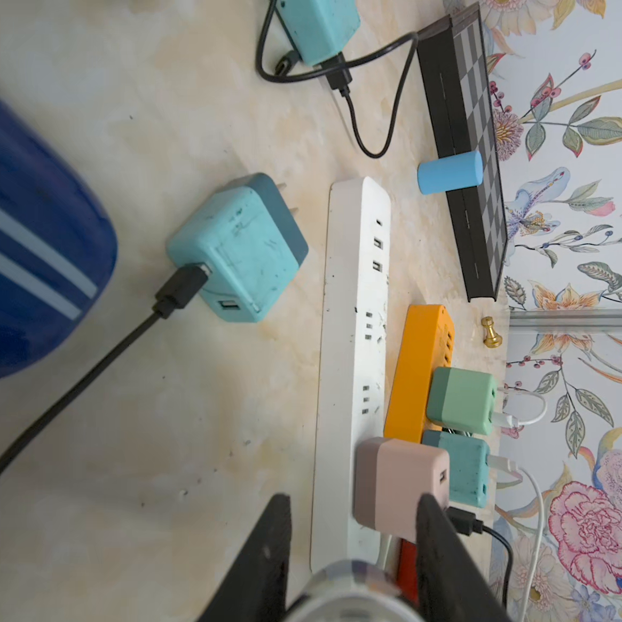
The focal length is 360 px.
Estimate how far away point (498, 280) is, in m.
0.523
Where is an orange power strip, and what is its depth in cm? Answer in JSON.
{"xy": [425, 352], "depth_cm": 30.3}
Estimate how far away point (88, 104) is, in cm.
11.5
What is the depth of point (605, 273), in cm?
74.7
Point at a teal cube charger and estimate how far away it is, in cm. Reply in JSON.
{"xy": [461, 399], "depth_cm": 27.2}
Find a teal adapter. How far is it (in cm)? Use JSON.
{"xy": [240, 236], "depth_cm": 13.3}
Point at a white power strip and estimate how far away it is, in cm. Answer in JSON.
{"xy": [351, 394], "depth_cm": 20.4}
